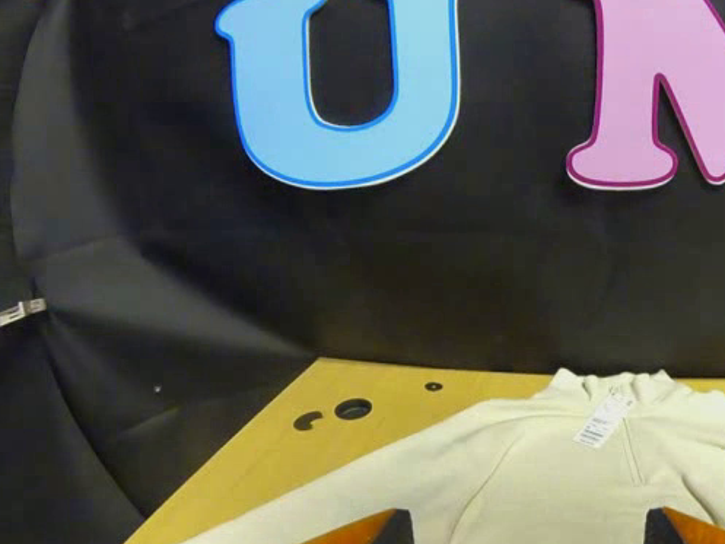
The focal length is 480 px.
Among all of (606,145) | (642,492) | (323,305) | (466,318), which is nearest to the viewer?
(642,492)

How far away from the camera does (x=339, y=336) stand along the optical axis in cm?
74.4

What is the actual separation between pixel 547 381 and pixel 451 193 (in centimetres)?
33.6

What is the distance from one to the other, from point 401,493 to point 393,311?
30.0cm

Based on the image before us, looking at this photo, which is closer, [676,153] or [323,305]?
[676,153]

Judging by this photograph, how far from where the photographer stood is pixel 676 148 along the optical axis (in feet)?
1.27

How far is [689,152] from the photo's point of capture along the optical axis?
15.02 inches

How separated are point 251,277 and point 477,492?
0.49m

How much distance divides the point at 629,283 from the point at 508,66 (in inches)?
12.86

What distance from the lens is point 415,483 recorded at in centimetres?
46.0

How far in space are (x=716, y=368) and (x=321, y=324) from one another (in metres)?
0.60

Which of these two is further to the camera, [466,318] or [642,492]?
[466,318]

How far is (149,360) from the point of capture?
0.79 m

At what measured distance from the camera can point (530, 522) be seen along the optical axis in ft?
1.18

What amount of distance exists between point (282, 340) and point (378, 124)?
1.485ft

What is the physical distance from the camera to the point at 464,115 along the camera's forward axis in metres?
0.47

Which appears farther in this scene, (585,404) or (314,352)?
(314,352)

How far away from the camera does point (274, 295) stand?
29.11 inches

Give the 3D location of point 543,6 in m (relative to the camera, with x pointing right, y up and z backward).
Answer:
(0.153, 0.319, -0.388)

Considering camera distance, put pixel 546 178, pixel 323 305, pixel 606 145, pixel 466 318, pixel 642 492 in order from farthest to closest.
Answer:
pixel 323 305
pixel 466 318
pixel 546 178
pixel 606 145
pixel 642 492

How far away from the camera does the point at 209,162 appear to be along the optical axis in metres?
0.65

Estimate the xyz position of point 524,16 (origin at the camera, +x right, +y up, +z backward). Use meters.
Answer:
(0.137, 0.307, -0.401)

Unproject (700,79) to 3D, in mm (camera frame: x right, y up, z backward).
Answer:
(310, 235, -339)
